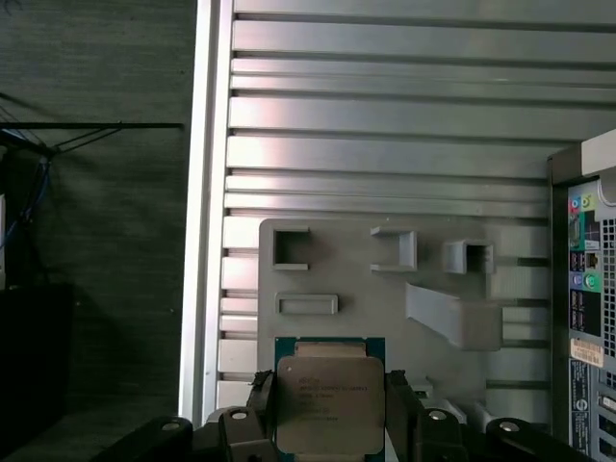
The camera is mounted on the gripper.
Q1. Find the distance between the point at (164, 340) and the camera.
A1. Close to 1.185 m.

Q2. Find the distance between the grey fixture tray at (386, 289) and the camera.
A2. Close to 0.364 m.

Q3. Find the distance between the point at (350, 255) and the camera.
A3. Close to 0.366 m.

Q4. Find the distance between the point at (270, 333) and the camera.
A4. Close to 0.361 m.

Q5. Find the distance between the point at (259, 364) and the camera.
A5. Close to 0.360 m.

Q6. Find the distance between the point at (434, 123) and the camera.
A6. Close to 0.378 m.

